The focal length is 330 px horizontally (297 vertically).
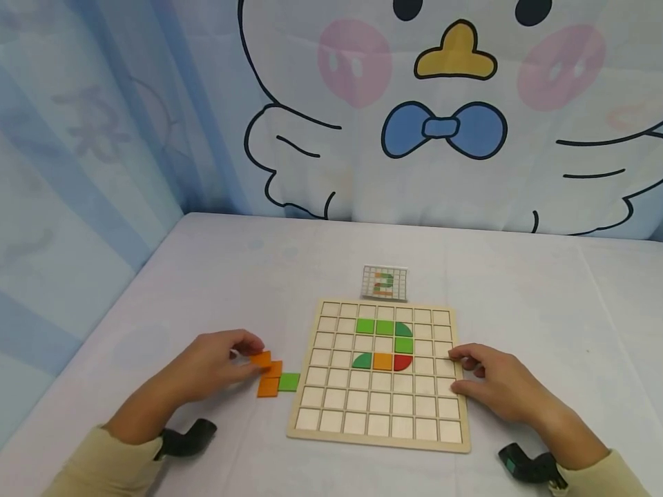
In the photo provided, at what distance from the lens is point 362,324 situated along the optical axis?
1.698ft

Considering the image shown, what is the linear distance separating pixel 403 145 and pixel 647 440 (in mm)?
565

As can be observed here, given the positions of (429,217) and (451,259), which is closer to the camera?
(451,259)

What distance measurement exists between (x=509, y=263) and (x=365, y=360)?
34.3 centimetres

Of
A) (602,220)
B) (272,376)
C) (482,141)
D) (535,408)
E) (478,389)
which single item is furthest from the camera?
(602,220)

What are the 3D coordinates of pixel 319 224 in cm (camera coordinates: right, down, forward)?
(-2.4, -5.4, 70.3)

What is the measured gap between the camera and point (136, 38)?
0.53 metres

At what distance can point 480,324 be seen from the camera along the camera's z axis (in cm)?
50.5

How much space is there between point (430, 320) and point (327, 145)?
15.12 inches

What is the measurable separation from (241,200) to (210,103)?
0.723ft

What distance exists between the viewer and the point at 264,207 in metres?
0.71

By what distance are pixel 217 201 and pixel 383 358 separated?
52.1 cm

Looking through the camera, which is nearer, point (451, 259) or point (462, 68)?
point (462, 68)

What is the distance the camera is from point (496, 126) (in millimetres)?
517

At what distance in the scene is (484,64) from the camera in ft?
1.54

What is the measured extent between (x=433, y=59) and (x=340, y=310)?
441 millimetres

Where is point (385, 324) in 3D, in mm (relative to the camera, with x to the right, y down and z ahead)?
(85, 132, 513)

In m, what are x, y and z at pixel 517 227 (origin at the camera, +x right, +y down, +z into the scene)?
(0.384, -0.049, 0.652)

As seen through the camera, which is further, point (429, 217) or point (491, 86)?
point (429, 217)

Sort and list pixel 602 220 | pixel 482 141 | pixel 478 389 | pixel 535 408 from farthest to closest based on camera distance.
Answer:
pixel 602 220 → pixel 482 141 → pixel 478 389 → pixel 535 408

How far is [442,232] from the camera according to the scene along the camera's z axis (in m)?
0.68

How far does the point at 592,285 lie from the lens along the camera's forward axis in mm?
538

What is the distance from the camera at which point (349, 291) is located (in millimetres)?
569
